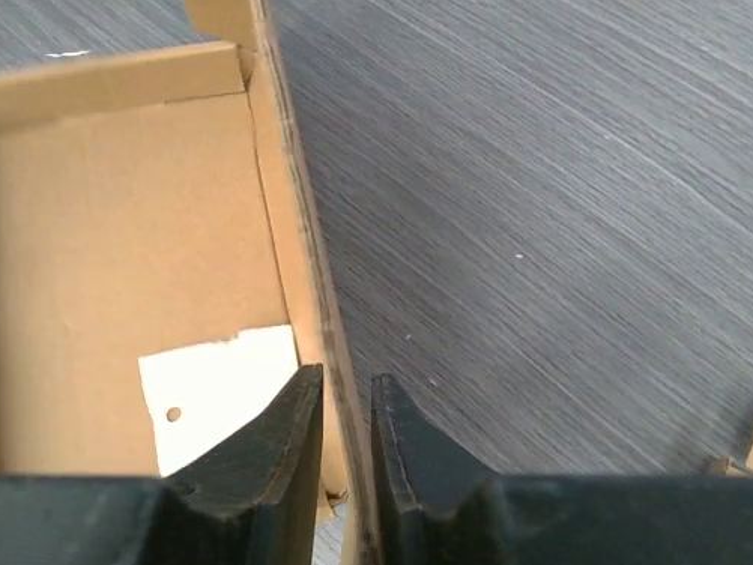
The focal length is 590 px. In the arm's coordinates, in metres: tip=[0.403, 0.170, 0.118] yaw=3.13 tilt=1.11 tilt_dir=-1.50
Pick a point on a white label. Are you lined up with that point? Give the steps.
White label: pixel (205, 389)
Spot straight below the gripper: (386, 407)
Error right in the image ≈ -0.078 m
Error up in the image ≈ 0.007 m
Image right, in the arm's axes = (cos(yaw), sin(yaw)) = (cos(3.13), sin(3.13)) = (-1.000, 0.012)
Image up, in the arm's axes = (-sin(yaw), cos(yaw)) = (-0.012, -1.000)
Move = error right × image right + error up × image up = -0.078 × (-1.000, 0.012) + 0.007 × (-0.012, -1.000) = (0.078, -0.008) m
New position = tip + move = (0.403, 0.170) + (0.078, -0.008) = (0.481, 0.162) m
Length of the move = √(0.078² + (-0.008)²) = 0.078 m
Lined up (within 0.02 m)? 0.078 ≥ 0.02, so no
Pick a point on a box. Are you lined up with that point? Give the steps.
Box: pixel (123, 212)
Spot straight below the gripper: (386, 407)
Error right in the image ≈ -0.122 m
Error up in the image ≈ 0.090 m
Image right, in the arm's axes = (cos(yaw), sin(yaw)) = (cos(3.13), sin(3.13)) = (-1.000, 0.012)
Image up, in the arm's axes = (-sin(yaw), cos(yaw)) = (-0.012, -1.000)
Move = error right × image right + error up × image up = -0.122 × (-1.000, 0.012) + 0.090 × (-0.012, -1.000) = (0.121, -0.091) m
New position = tip + move = (0.403, 0.170) + (0.121, -0.091) = (0.524, 0.079) m
Length of the move = √(0.121² + (-0.091)²) = 0.151 m
Lined up (within 0.02 m)? 0.151 ≥ 0.02, so no
